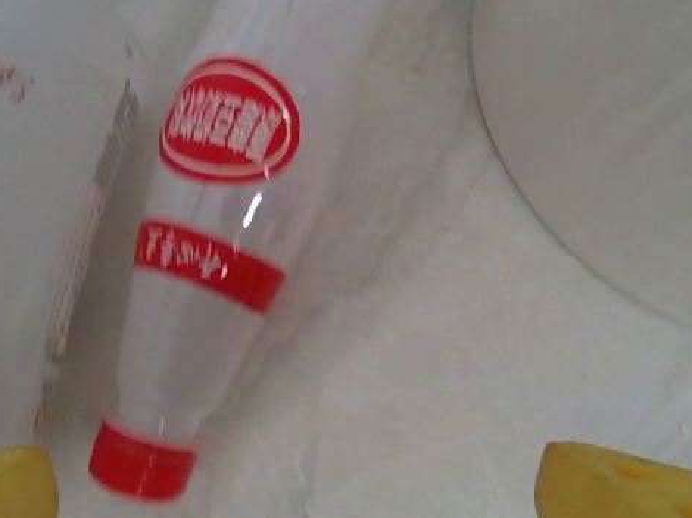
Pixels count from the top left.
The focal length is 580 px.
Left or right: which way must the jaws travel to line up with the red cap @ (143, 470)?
left
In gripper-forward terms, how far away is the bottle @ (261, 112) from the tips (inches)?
~3.5 in
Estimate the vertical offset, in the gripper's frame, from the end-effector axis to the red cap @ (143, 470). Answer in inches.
down by 1.9 in
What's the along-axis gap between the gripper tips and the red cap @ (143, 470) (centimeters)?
~4.9 cm
